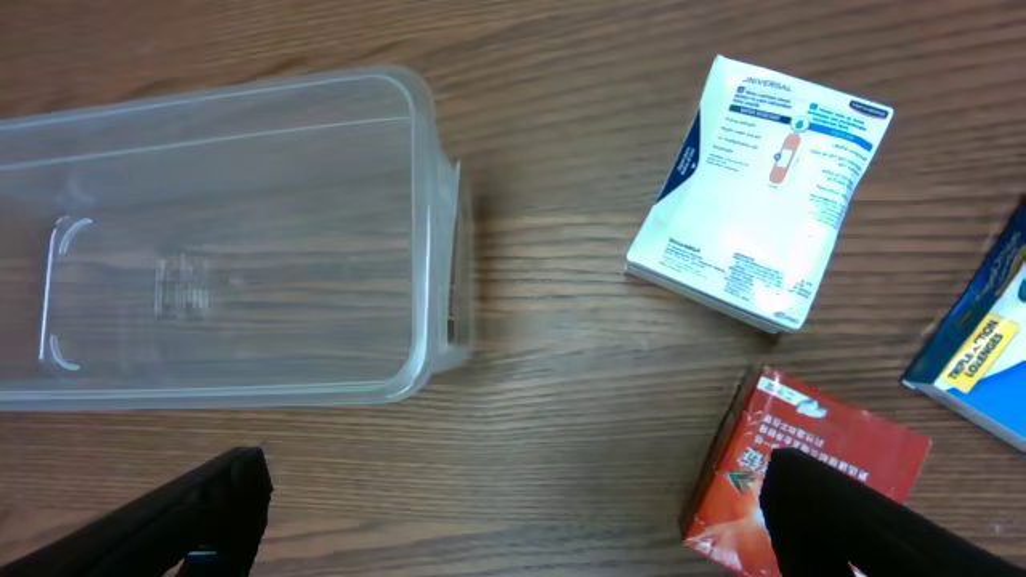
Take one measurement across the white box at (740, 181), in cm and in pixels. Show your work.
Real span ≈ 7.5 cm
Edge pixels: (679, 155), (841, 225)
Span in pixels = sqrt((841 - 679)^2 + (225 - 155)^2) = 176 px
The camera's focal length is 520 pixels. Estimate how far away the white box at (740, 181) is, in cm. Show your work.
Depth = focal length * real span / span in pixels = 520 * 7.5 / 176 = 22.2 cm
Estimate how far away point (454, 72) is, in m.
0.312
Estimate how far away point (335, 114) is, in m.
0.238
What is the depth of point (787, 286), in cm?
22.1
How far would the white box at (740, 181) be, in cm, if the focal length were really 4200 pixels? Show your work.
Depth = focal length * real span / span in pixels = 4200 * 7.5 / 176 = 179.0 cm
